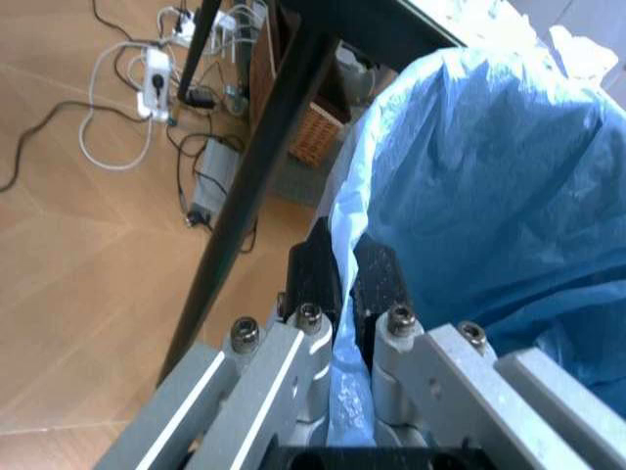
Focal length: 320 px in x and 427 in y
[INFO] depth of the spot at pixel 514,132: 17.5 cm.
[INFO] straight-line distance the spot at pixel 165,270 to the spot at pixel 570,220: 89.7 cm.
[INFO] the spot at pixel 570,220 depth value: 19.4 cm.
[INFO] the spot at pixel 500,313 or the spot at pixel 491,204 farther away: The spot at pixel 500,313.
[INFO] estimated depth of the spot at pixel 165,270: 88.2 cm.
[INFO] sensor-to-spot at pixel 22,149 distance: 84.0 cm.
